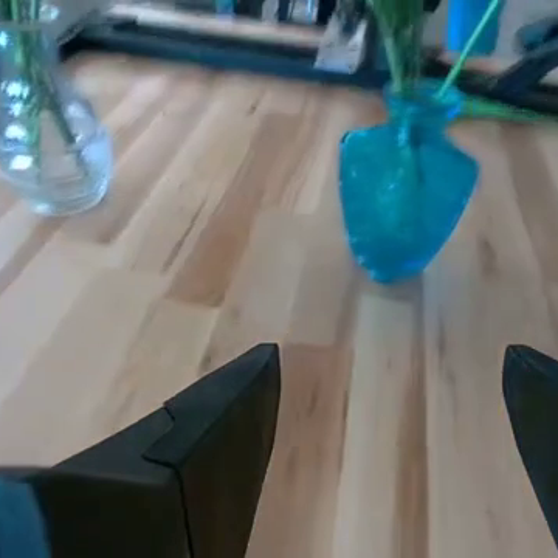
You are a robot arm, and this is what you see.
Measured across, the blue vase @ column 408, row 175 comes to 87 millimeters.
